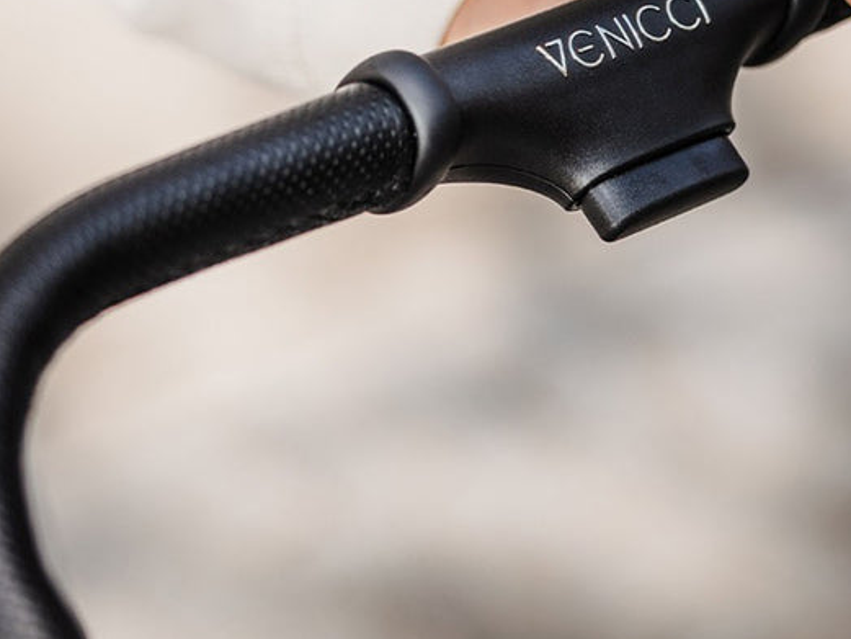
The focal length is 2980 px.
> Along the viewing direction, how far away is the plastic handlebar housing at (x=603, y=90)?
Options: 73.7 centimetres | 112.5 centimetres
73.7 centimetres
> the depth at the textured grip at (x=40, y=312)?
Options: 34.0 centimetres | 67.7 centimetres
67.7 centimetres
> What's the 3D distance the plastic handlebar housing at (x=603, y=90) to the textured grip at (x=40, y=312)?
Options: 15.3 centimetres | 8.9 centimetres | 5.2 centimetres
15.3 centimetres
